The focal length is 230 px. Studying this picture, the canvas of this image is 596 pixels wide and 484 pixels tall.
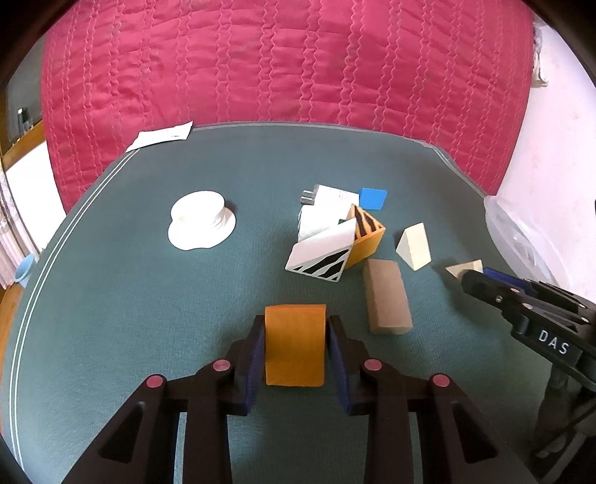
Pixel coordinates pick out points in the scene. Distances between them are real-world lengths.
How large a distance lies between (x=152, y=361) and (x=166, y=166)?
0.958ft

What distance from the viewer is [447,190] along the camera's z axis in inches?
12.81

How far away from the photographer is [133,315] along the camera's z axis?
0.431 feet

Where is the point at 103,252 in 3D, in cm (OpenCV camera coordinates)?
(-19.2, -0.9, 16.5)

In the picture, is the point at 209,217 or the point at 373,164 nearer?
the point at 209,217

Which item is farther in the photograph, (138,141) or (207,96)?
(207,96)

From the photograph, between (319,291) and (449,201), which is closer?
(319,291)

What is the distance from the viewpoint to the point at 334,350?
0.301ft

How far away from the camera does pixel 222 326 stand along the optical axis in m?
0.138

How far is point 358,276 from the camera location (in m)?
0.177

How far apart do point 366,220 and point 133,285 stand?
197 millimetres

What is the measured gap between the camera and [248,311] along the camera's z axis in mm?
147

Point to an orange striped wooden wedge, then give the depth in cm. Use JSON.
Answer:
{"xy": [295, 344], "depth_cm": 10.5}

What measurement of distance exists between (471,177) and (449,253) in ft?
2.283

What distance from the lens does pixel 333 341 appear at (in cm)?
9.5

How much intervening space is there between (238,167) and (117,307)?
0.231m

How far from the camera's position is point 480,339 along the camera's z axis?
0.142 metres

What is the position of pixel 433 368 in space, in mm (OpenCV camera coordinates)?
(94, 74, 127)
